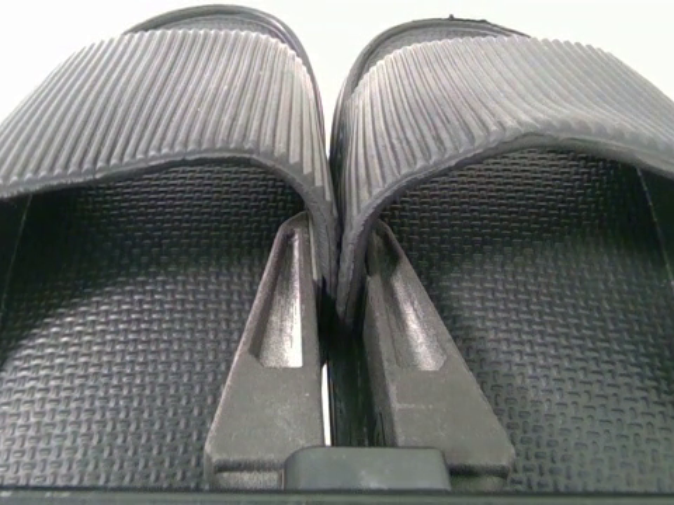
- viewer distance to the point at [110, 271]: 118 millimeters.
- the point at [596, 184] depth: 134 millimeters.
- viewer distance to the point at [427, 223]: 130 millimeters.
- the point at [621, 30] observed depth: 452 millimeters.
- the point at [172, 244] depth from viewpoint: 125 millimeters.
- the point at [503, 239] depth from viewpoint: 132 millimeters.
